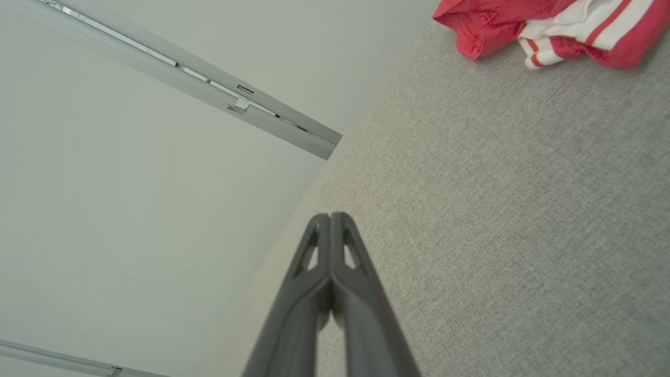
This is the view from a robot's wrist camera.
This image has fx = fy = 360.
Query: Please tell me whether the spot at pixel x=21, y=214 or the spot at pixel x=438, y=272 is farther from the camera.
Result: The spot at pixel x=21, y=214 is deeper.
Query: Estimate, in the real 3D scene, the distance from the spot at pixel x=642, y=341 to the spot at pixel x=309, y=307. Round it.
Result: Estimated: 0.14 m.
Query: Is the spot at pixel x=333, y=184 nearer the camera than the spot at pixel x=170, y=328 is? (yes/no)
Result: Yes.
Query: In terms of distance from the camera, by what margin does the spot at pixel x=122, y=30 exceed the spot at pixel x=309, y=307? Round it.
Result: Something like 0.59 m.
Query: Distance of the spot at pixel x=642, y=341 from the lens? Round it.
Result: Around 0.13 m.
Query: Determine the distance from the spot at pixel x=170, y=328 to the spot at pixel x=333, y=184. Round it.
Result: About 0.94 m, straight-line.
